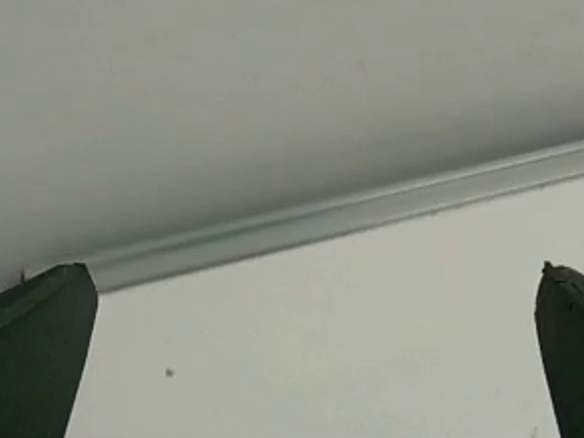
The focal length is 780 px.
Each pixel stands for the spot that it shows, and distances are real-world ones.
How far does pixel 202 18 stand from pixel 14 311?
49.2cm

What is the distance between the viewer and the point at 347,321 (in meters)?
0.632

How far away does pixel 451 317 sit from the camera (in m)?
0.627

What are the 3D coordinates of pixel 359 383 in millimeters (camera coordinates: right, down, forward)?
(52, 124, 595)

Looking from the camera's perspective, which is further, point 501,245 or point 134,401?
point 501,245

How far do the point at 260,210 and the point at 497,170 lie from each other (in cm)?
23.0

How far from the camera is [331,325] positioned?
631 mm

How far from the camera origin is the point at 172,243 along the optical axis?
0.717 m

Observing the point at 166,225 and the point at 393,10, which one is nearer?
the point at 393,10

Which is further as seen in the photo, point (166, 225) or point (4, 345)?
point (166, 225)

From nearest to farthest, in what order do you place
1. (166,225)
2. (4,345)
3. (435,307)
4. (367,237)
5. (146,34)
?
(4,345) → (146,34) → (435,307) → (367,237) → (166,225)

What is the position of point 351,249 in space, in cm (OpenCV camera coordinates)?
(5.3, 2.6, 68.0)

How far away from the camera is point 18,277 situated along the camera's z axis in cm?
73.5

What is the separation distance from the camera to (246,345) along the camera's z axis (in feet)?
2.054

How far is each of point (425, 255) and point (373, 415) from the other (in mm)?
154

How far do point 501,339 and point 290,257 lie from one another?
0.625 ft

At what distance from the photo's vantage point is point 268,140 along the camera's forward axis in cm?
68.5

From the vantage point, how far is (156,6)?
569 mm

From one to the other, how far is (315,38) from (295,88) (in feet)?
0.164

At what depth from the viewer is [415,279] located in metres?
0.653

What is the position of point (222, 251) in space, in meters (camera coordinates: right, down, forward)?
(-0.061, 0.029, 0.704)

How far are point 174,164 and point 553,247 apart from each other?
0.335 metres

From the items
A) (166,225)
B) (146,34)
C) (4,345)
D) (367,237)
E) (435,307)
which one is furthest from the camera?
(166,225)
